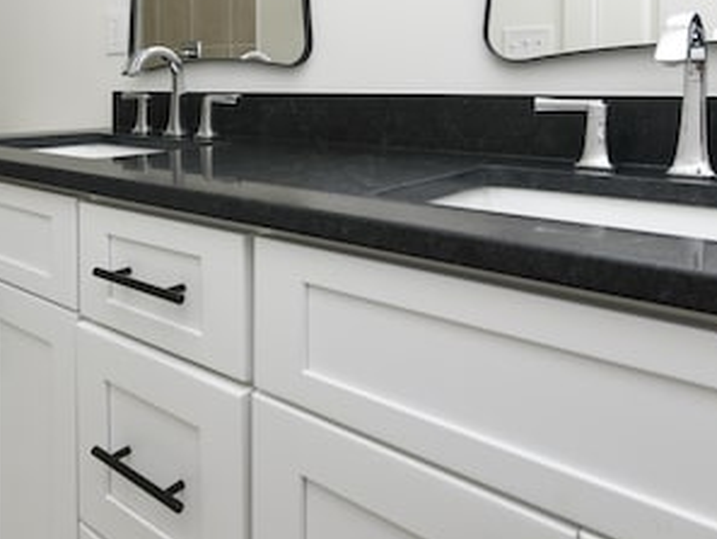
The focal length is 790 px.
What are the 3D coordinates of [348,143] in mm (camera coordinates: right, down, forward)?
(-23, -231, 1462)

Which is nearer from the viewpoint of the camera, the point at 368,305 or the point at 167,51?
the point at 368,305

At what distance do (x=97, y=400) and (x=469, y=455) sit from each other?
0.55m

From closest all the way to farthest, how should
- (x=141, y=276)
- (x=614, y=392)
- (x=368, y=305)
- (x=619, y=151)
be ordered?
(x=614, y=392) → (x=368, y=305) → (x=141, y=276) → (x=619, y=151)

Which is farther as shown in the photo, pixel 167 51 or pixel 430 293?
pixel 167 51

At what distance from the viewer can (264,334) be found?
32.7 inches

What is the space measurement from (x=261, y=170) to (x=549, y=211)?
379 mm

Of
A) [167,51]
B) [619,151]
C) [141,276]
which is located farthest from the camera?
[167,51]

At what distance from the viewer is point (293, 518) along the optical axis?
0.82 metres

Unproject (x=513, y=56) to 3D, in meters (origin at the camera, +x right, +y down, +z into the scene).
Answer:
(0.23, -0.32, 1.26)

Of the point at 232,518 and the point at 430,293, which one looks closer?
the point at 430,293

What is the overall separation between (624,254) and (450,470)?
0.24 m

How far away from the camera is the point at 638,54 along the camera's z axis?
1.17 m

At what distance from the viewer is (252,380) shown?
2.78ft

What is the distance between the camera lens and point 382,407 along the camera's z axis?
0.74 m

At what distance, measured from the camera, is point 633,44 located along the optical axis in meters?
1.16

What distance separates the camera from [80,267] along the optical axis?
104 centimetres

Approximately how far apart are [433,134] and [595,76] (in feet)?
0.86

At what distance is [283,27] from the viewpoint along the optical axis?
1.54 metres

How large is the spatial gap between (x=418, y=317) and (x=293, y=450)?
21 centimetres

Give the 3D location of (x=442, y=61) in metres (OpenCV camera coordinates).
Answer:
(0.13, -0.34, 1.35)

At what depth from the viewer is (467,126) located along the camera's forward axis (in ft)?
4.29

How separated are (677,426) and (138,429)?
63cm
